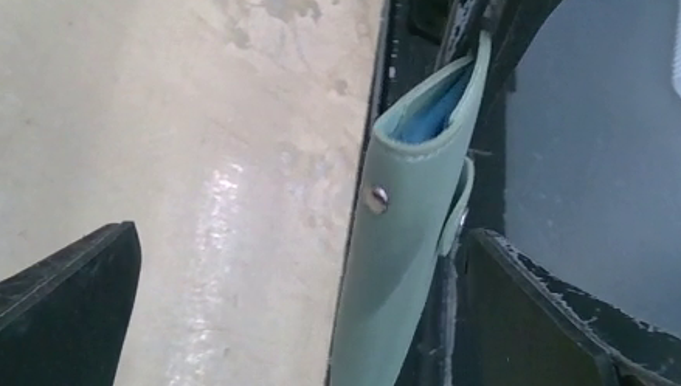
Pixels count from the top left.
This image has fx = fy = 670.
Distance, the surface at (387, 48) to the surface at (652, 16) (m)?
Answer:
approx. 0.390 m
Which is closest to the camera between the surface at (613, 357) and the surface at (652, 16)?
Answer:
the surface at (613, 357)
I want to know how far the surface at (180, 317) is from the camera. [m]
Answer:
approx. 0.368 m
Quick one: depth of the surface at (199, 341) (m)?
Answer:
approx. 0.369 m
